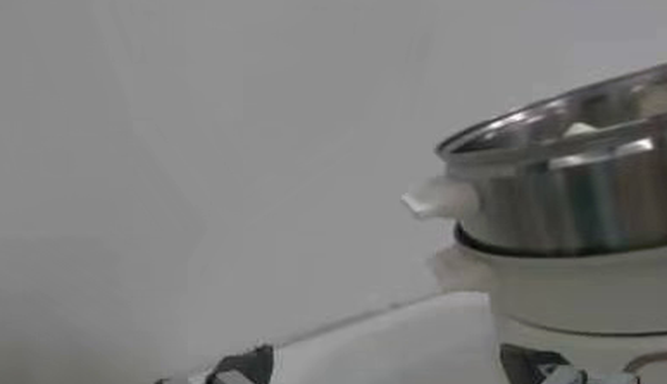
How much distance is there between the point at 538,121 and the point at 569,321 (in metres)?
0.245

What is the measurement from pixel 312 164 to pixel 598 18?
0.405 m

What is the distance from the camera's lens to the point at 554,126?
54.4cm

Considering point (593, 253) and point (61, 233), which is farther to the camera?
point (61, 233)

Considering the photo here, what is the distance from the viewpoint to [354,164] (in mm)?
732

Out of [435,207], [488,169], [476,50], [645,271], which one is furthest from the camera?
[476,50]

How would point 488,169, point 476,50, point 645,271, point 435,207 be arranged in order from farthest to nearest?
point 476,50 > point 435,207 > point 488,169 > point 645,271

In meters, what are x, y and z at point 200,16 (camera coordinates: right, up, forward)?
(-0.159, 0.210, 0.699)

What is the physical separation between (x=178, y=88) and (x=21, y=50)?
0.189m

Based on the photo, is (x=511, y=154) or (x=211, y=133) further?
(x=211, y=133)

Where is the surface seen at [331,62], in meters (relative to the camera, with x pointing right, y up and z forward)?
(-0.001, 0.159, 0.711)

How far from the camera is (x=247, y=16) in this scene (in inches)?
27.54

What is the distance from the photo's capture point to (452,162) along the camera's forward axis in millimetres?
401

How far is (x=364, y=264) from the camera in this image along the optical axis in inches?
29.63

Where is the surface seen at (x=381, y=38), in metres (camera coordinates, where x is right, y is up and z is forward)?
(0.060, 0.188, 0.707)

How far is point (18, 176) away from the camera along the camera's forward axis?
28.54 inches

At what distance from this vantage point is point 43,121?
715 millimetres

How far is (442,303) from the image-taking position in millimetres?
727

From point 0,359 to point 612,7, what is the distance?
918 millimetres

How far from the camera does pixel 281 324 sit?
763 millimetres

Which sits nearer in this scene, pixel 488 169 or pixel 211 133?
pixel 488 169

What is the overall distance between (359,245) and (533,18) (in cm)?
36.1

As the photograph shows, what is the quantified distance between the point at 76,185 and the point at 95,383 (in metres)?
0.272
